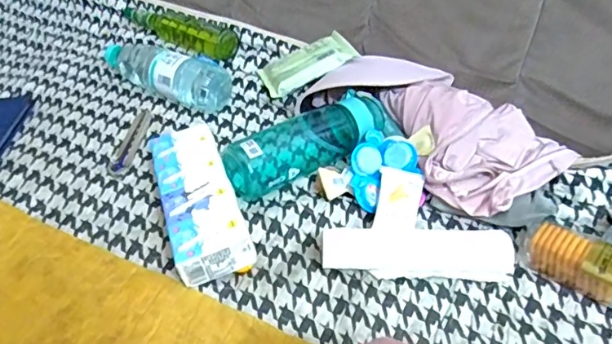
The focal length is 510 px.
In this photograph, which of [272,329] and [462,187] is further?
[462,187]

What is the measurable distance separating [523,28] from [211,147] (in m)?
0.449

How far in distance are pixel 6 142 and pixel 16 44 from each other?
0.347 m

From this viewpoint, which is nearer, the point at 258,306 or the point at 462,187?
the point at 258,306

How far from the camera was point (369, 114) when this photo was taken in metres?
0.635

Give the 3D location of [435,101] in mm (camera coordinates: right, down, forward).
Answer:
(159, -87, 627)

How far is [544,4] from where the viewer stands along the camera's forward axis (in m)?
0.677

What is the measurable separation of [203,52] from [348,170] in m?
0.352

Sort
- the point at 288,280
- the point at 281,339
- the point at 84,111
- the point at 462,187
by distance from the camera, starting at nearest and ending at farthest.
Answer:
the point at 281,339 < the point at 288,280 < the point at 462,187 < the point at 84,111

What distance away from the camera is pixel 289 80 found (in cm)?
70.7

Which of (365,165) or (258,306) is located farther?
(365,165)

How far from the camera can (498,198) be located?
0.552 metres

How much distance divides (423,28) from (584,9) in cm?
20.8

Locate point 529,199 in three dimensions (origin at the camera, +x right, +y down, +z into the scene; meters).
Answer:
(0.248, 0.030, 0.564)

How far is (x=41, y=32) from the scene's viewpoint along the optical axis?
3.070 ft

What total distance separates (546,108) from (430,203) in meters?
0.225

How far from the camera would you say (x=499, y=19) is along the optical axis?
0.698 metres

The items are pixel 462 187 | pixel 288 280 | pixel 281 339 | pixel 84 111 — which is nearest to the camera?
pixel 281 339

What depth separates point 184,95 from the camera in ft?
2.312

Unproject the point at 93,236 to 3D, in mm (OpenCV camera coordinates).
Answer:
(-222, 68, 530)

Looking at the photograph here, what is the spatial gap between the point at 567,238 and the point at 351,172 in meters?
0.240

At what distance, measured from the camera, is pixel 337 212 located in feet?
1.917

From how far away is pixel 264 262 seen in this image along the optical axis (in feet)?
1.726
